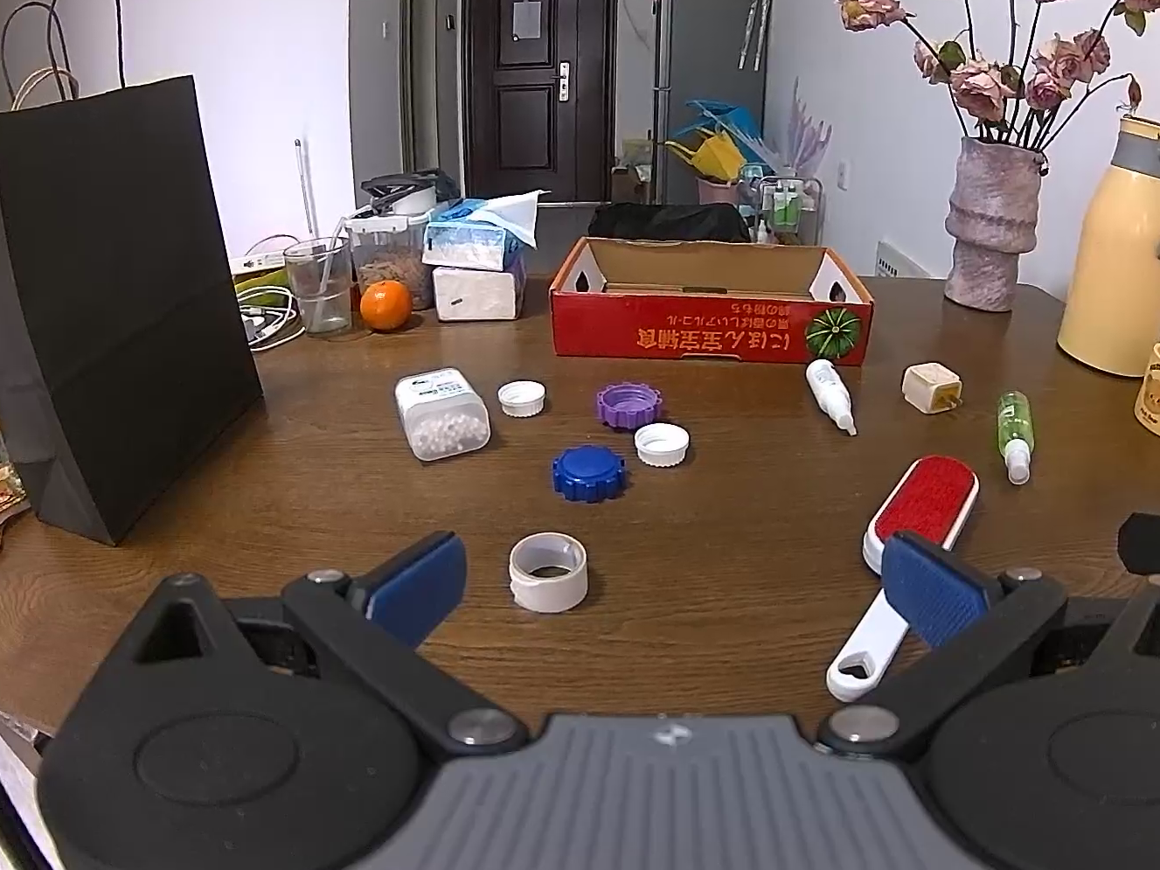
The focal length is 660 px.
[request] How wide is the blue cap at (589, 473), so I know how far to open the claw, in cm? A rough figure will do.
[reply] Somewhere near 5 centimetres.
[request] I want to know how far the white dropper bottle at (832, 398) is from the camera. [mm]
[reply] Maybe 563 millimetres.
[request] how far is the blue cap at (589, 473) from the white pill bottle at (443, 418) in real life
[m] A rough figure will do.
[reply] approx 0.13 metres
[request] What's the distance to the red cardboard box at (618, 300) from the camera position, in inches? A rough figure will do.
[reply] Estimated at 25 inches.
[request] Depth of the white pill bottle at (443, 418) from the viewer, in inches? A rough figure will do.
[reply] I'd estimate 19 inches.
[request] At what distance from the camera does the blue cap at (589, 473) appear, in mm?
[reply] Roughly 458 millimetres.
